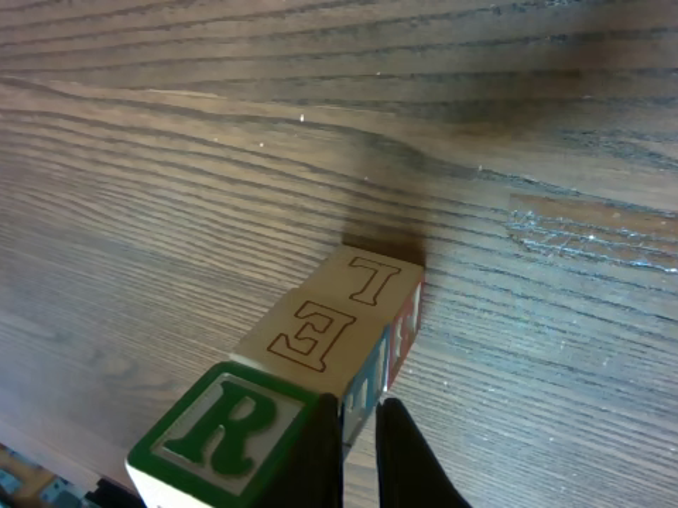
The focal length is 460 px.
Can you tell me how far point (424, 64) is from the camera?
113mm

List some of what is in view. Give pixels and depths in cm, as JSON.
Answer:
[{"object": "tower", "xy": [334, 332], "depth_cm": 11.7}]

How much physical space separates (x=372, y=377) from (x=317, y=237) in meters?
0.059

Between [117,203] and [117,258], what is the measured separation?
35 mm

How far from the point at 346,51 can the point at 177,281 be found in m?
0.137

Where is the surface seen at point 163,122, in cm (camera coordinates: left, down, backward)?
(6.2, -4.7, -16.7)

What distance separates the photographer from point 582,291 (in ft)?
0.405

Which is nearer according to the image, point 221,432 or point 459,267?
point 221,432

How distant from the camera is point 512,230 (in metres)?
0.124

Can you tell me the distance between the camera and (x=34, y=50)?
0.587ft

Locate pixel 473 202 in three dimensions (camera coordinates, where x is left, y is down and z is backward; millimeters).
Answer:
(-38, -14, -126)

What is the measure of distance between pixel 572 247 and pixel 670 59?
0.161ft

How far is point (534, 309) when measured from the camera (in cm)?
13.4

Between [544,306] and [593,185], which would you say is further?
[544,306]

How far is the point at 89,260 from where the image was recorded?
24.2 cm

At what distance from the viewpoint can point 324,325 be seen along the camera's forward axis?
118 millimetres

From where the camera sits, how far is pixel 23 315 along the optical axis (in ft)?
1.053

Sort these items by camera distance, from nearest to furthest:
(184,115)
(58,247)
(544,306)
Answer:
1. (544,306)
2. (184,115)
3. (58,247)
